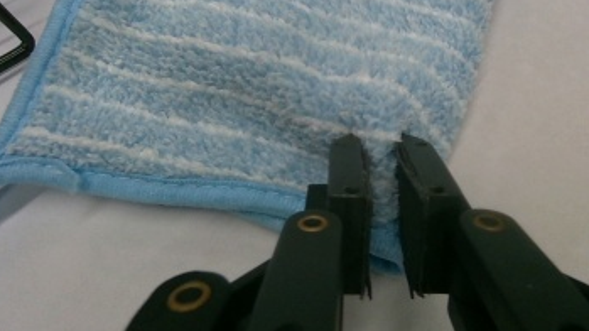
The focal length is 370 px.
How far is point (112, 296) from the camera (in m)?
0.103
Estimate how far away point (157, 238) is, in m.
0.111
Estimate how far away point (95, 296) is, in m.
0.103
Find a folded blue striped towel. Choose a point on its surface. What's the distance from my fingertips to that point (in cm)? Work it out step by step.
Where the fingertips would meet: pixel (370, 169), depth: about 11.4 cm
Folded blue striped towel: pixel (260, 85), depth: about 10.1 cm
Ahead = object depth - fingertip depth = 10.1 - 11.4 = -1.3 cm
Right of the fingertips: about -3.1 cm
Down from the fingertips: about -2.4 cm
Straight-line distance = sqrt(ahead^2 + right^2 + down^2) = sqrt((-1.3)^2 + (-3.1)^2 + (-2.4)^2) = 4.1 cm
